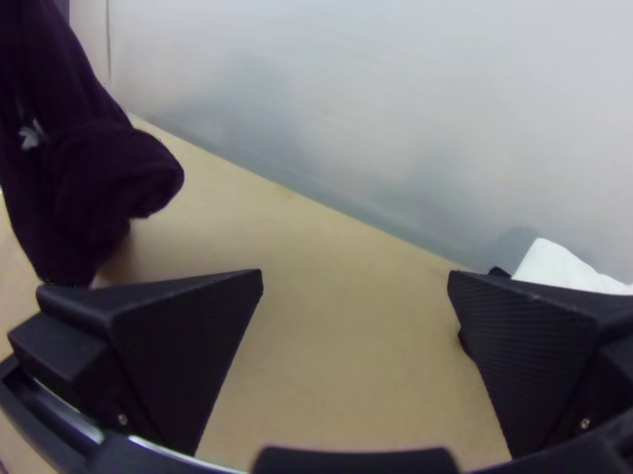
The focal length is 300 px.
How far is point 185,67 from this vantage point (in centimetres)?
65.2

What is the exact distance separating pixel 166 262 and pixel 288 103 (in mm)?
395

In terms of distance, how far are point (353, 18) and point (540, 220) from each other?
20.43 inches

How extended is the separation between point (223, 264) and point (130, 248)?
0.163 meters

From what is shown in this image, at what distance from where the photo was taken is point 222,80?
0.625 m

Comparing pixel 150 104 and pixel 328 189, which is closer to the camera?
pixel 328 189

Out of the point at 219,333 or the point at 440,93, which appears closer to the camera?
the point at 219,333

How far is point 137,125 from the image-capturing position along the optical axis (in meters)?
0.641

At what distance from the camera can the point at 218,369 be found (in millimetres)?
81

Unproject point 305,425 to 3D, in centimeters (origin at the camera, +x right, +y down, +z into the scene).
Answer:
(-2.0, 21.9, 30.1)

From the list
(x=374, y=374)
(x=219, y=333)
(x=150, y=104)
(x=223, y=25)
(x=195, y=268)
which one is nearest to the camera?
(x=219, y=333)

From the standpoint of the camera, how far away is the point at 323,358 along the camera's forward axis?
36.1 centimetres

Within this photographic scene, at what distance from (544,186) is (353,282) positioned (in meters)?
0.387

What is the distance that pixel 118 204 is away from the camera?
0.195m

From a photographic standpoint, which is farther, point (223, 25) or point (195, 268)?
point (223, 25)

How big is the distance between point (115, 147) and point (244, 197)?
352 mm

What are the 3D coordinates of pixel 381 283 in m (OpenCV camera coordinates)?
(0.097, 0.072, 0.447)

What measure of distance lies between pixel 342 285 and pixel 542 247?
1.007 feet

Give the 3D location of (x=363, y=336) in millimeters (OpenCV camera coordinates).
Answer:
(59, 135, 387)

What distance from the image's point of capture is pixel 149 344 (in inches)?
2.17

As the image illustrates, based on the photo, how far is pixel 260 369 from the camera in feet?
1.122

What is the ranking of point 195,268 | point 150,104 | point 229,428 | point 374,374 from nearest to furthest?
1. point 229,428
2. point 374,374
3. point 195,268
4. point 150,104

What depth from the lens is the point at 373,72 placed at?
0.462 metres
